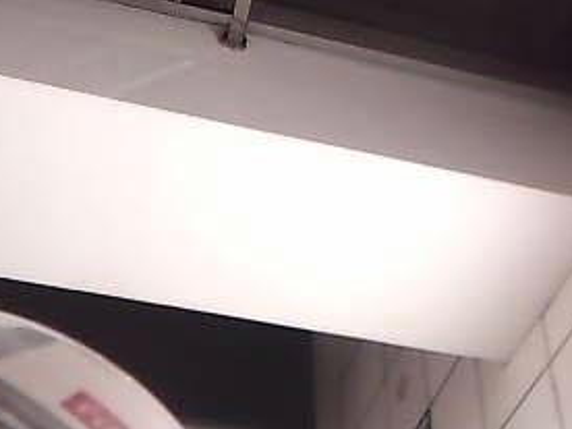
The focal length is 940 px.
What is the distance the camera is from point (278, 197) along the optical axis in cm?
315.3

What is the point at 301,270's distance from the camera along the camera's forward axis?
3.374 m

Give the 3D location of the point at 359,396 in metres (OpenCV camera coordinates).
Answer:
(0.427, 1.060, 5.440)

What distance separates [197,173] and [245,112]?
10.12 inches

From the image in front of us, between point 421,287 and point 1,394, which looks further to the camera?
point 421,287

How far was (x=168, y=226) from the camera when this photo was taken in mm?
3256

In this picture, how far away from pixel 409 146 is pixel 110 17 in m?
1.086

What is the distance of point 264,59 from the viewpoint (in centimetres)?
323.6

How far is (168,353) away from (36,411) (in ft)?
18.736

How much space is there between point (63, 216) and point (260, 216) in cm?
66.9

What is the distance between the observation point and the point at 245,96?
10.124 ft

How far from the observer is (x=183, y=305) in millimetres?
3510

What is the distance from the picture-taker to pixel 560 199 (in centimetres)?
311.5

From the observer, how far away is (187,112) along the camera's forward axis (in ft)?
9.738

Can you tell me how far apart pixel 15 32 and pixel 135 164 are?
55.6 centimetres

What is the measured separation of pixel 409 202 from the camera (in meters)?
3.144

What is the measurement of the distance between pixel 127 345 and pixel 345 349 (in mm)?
1352

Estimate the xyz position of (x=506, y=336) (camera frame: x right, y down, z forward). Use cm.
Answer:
(84.3, 46.7, 355.7)

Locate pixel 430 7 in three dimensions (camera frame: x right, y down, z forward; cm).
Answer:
(51.6, -74.2, 336.3)
